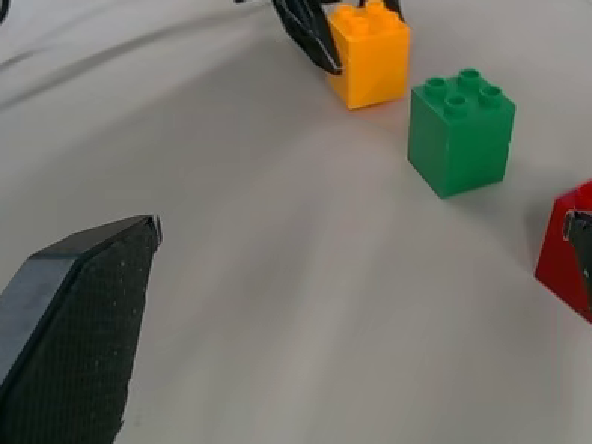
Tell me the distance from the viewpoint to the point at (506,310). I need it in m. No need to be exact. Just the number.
0.20

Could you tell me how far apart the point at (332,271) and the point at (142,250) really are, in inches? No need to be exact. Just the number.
5

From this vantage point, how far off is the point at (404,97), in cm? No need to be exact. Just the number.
31

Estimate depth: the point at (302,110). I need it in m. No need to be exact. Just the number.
0.30

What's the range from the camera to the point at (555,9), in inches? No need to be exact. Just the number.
15

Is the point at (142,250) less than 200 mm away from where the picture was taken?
Yes

